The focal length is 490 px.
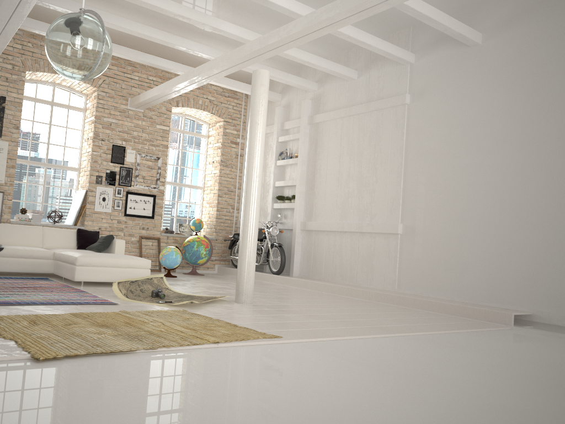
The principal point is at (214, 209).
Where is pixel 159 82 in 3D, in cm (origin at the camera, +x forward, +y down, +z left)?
(1102, -284, 124)

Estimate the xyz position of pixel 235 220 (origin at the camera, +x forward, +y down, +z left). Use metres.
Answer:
(12.16, 0.27, -0.52)

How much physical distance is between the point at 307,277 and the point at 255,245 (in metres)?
3.92

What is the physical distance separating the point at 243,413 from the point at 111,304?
130 inches

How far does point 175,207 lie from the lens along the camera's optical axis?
12.0 metres

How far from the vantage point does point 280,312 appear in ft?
19.1

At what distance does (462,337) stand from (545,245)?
2.32 meters

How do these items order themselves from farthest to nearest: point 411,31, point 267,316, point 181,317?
point 411,31 > point 267,316 > point 181,317

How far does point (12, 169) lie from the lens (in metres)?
9.31

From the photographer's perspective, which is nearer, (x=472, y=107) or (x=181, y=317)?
(x=181, y=317)

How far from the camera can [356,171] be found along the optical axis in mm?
9278

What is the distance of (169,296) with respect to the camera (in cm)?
651

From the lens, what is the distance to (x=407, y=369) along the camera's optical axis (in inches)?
140

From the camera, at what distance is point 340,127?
972cm

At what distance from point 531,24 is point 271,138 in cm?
561

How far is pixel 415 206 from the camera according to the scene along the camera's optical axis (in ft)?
26.8

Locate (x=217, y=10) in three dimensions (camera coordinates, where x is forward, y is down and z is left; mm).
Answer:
(8567, -3468, -42)

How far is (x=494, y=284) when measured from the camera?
275 inches

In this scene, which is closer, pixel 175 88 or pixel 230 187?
pixel 175 88

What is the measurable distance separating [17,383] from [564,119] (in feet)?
23.5

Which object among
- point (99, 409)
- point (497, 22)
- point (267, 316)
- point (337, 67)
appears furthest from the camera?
point (337, 67)

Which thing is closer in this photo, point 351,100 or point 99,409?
point 99,409

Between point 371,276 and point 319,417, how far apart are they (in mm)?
6754
